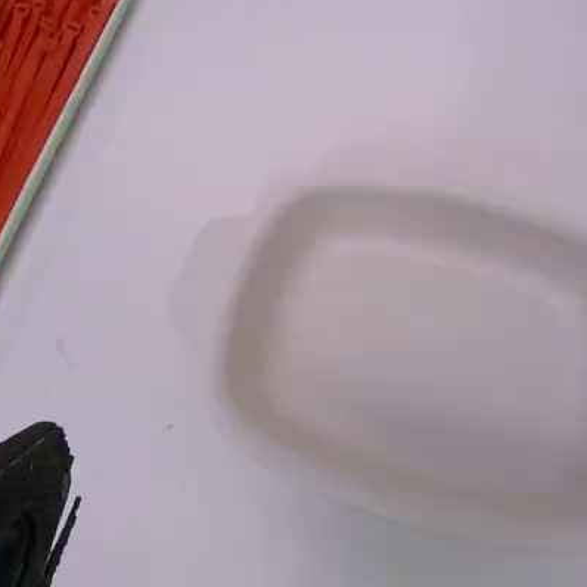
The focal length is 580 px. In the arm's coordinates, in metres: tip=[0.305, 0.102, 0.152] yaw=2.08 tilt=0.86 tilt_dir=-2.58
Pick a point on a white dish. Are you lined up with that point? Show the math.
White dish: pixel (435, 322)
Spot straight below the gripper: (373, 474)
Offset right in the picture ≈ 0.034 m
Offset up in the picture ≈ 0.071 m
Picture right, in the arm's axes = (cos(yaw), sin(yaw)) = (cos(2.08), sin(2.08)) = (-0.487, 0.873)
Picture up, in the arm's axes = (-sin(yaw), cos(yaw)) = (-0.873, -0.487)
Move = offset right * picture right + offset up * picture up = 0.034 * (-0.487, 0.873) + 0.071 * (-0.873, -0.487) = (-0.079, -0.005) m
Goal = tip + move = (0.305, 0.102) + (-0.079, -0.005) = (0.226, 0.097) m
Distance to move = sqrt((-0.079)^2 + (-0.005)^2) = 0.079 m
Lined up (within 0.02 m)? 0.079 >= 0.02, so no
